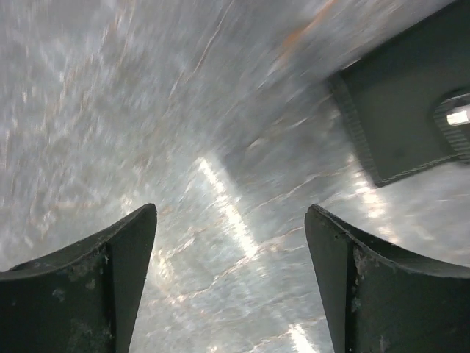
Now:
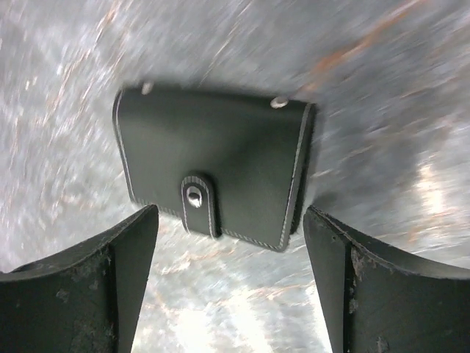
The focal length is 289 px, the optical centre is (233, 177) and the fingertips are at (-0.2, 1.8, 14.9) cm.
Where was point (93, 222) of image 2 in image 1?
[91, 222]
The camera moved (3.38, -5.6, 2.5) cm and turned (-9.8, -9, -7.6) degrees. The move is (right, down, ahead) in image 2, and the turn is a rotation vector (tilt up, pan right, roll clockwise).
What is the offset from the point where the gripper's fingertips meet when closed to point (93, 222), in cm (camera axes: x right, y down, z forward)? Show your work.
Same point in image 1: (91, 222)
Lens distortion: small
Corrected for the turn = (91, 222) rotated by (9.8, 9, 7.6) degrees = (143, 156)
Disparity in y = 156 - 222 = -66 px
Pixels from centre = 156 - 177 = -21 px
Depth = (focal length * move down - pixels from centre * move ahead) / disparity = (289 * (-5.6) - (-21) * 2.5) / (-66) = (-1618.4 - (-52.5)) / (-66) = -1565.9 / (-66) = 23.7 cm
Right of the camera: about -11.7 cm
Down from the camera: about 3.7 cm
Offset = (right, down, depth) - fingertips = (-11.7, 3.7, 23.7) - (-0.2, 1.8, 14.9) = (-11.5, 1.9, 8.8) cm
Would closing now pinch that exact spot? no
